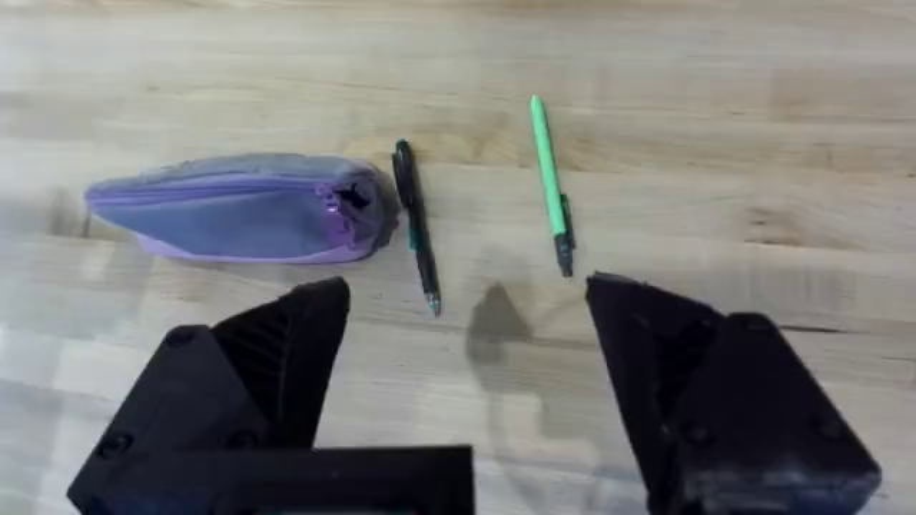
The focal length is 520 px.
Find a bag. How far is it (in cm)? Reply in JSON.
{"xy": [236, 209], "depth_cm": 36.4}
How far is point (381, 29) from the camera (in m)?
0.45
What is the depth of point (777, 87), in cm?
38.8
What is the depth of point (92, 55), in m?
0.51
